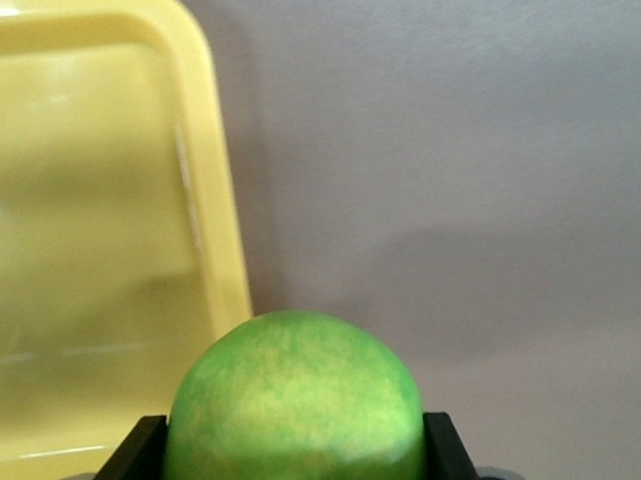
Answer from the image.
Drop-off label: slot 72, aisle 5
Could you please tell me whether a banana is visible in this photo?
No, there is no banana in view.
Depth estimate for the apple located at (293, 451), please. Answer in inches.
Estimated at 4.8 inches.
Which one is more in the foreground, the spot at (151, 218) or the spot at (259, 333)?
Looks like the spot at (259, 333).
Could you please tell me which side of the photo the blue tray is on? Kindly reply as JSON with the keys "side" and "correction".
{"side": "left", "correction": "The tray is yellow, not blue."}
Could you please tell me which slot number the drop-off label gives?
Slot 72
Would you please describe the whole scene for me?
A round green object that looks like a fruit sits between two black gripper fingers at the bottom of the view. A shiny yellow tray is on the left, and the rest of the background is a plain grey surface with soft shadows.
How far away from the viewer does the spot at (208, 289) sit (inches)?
Its depth is about 9.9 inches.
